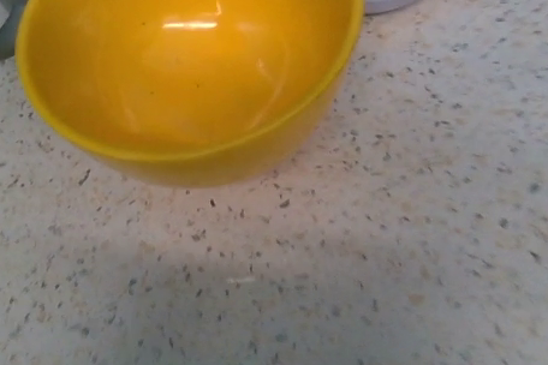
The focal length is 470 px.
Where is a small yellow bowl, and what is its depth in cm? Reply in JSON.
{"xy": [189, 62], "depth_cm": 19.5}
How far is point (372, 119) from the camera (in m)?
0.190
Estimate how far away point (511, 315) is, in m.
0.155
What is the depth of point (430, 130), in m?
0.184
